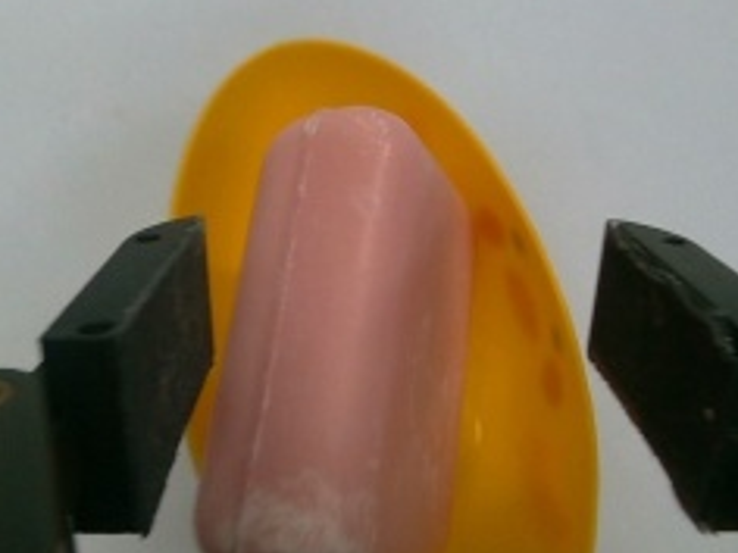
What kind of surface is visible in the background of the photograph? The background is a plain, pale surface.
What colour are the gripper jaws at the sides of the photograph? Black or very dark grey.
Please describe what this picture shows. A smooth pink bar with rounded edges rests in a yellow-orange oval dish, with a gripper jaw on either side.
Estimate the distance from the camera to the pink sausage @ (348,345). Use cm. A rough figure will do. ~10cm
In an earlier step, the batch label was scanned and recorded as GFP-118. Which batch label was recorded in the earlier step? The recorded batch label was GFP-118.
